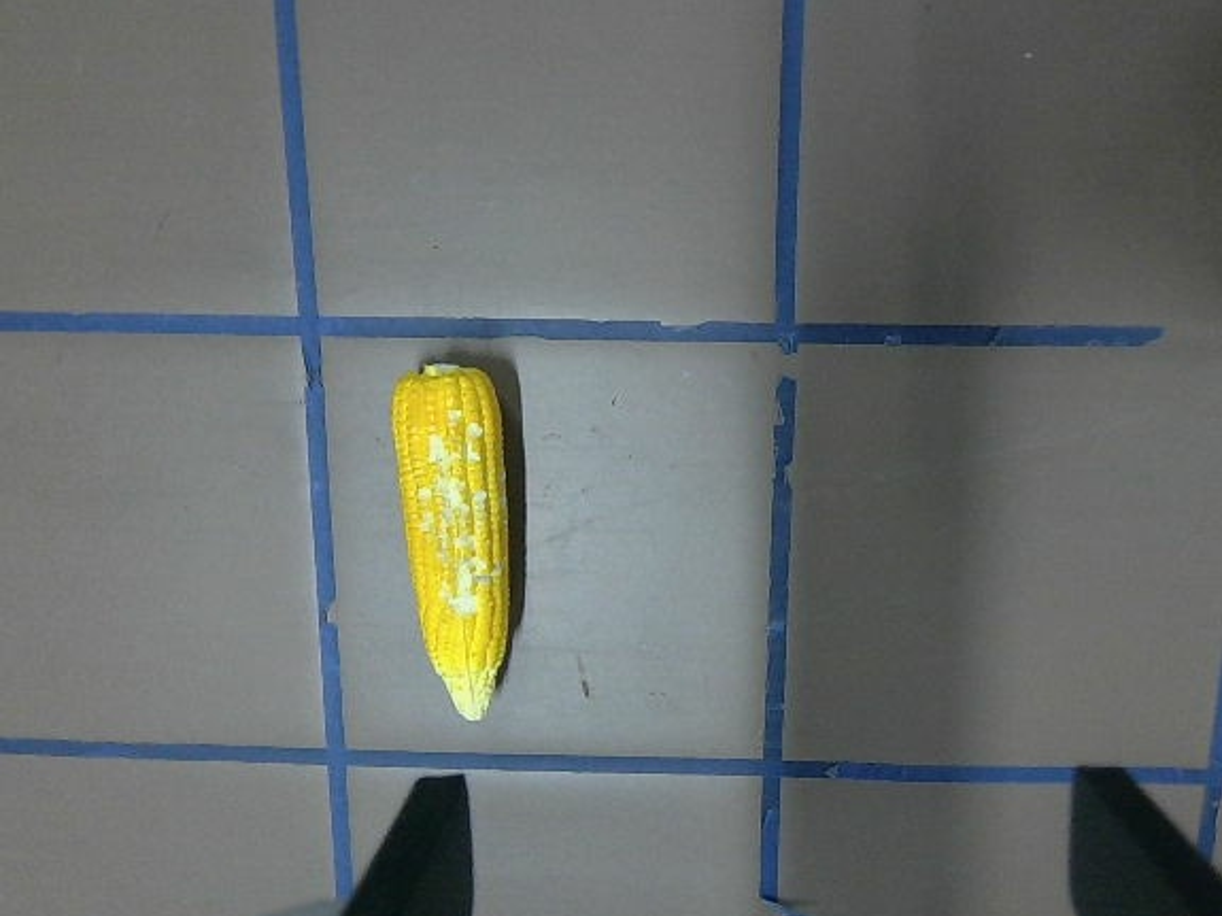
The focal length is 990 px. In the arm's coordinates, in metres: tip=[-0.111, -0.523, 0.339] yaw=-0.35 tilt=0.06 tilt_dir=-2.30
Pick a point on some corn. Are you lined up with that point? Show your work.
Corn: at (447, 415)
Spot straight below the gripper: (729, 442)
Error right in the image ~ -0.130 m
Error up in the image ~ 0.023 m
Image right, in the arm's axes = (cos(yaw), sin(yaw)) = (cos(-0.35), sin(-0.35)) = (0.939, -0.343)
Image up, in the arm's axes = (-sin(yaw), cos(yaw)) = (0.343, 0.939)
Move = error right * image right + error up * image up = -0.130 * (0.939, -0.343) + 0.023 * (0.343, 0.939) = (-0.114, 0.066) m
New position = tip + move = (-0.111, -0.523) + (-0.114, 0.066) = (-0.225, -0.457) m
Length of the move = sqrt((-0.114)**2 + 0.066**2) = 0.132 m
Lined up (within 0.02 m)? 0.132 >= 0.02, so no
